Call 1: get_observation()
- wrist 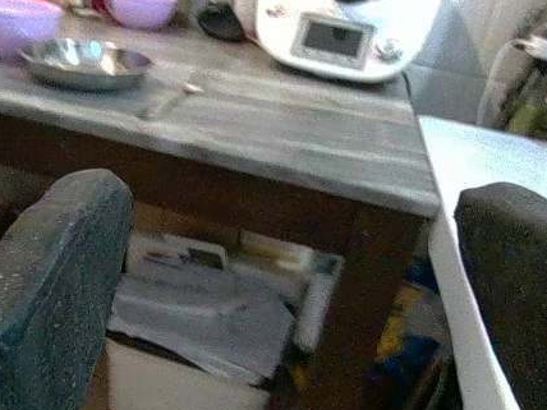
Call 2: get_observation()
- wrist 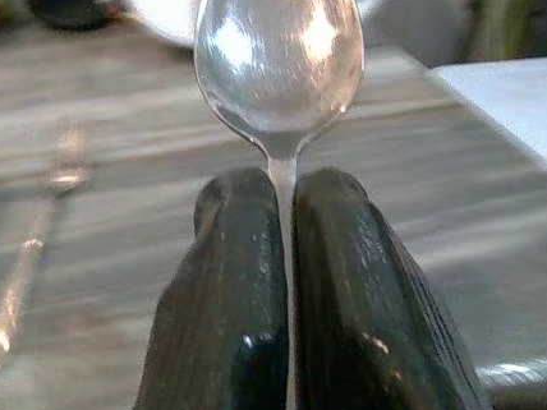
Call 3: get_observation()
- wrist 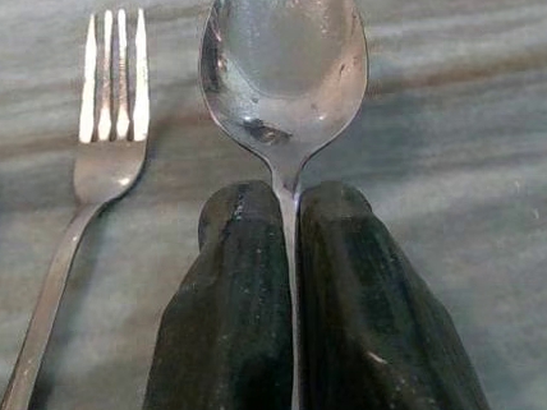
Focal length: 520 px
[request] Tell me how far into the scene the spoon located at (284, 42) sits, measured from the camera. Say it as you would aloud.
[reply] five inches
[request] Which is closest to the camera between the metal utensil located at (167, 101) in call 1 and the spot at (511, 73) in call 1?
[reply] the metal utensil located at (167, 101) in call 1
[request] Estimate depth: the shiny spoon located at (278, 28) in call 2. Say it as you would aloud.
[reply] five inches
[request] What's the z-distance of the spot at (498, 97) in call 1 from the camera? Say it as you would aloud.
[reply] forty-two inches
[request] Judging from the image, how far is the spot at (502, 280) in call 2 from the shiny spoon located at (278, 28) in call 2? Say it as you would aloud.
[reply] six inches
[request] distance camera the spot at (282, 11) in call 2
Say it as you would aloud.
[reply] five inches
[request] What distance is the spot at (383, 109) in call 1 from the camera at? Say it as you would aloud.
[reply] twenty-eight inches
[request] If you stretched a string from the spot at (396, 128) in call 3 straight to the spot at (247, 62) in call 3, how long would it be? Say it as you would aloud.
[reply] two inches
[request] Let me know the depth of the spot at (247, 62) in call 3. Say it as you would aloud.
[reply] five inches
